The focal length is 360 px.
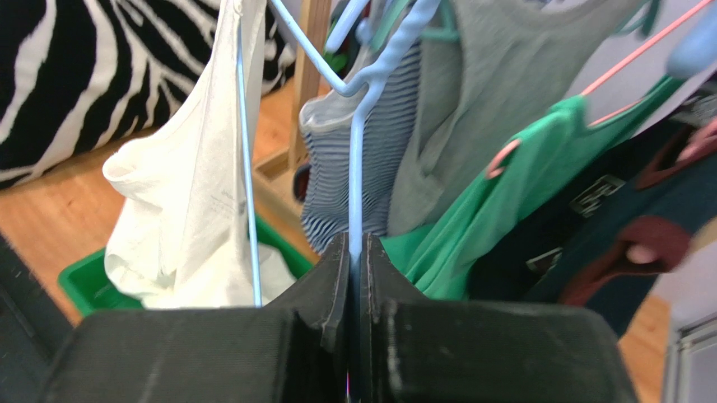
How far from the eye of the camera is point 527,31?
326 mm

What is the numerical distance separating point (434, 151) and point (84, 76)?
547 mm

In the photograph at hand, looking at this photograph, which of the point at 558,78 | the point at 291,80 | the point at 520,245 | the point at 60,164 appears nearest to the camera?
the point at 558,78

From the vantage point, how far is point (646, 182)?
264 millimetres

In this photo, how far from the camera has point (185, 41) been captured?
0.66m

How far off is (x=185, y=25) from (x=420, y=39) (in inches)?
21.05

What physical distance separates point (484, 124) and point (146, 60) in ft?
1.86

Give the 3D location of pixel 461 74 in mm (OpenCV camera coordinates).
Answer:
(104, -121, 346)

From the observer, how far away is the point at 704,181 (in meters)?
0.19

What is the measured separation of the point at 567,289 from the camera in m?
0.31

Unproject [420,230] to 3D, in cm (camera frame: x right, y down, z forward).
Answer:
(9.5, 4.4, 51.3)

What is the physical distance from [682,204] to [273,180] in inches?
23.48

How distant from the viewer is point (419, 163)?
0.42 metres

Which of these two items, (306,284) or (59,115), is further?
(59,115)

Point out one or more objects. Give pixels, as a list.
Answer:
- thin light-blue wire hanger (357, 176)

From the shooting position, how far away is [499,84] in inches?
14.26

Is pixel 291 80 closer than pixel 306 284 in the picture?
No

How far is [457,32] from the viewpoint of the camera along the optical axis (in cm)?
29.7
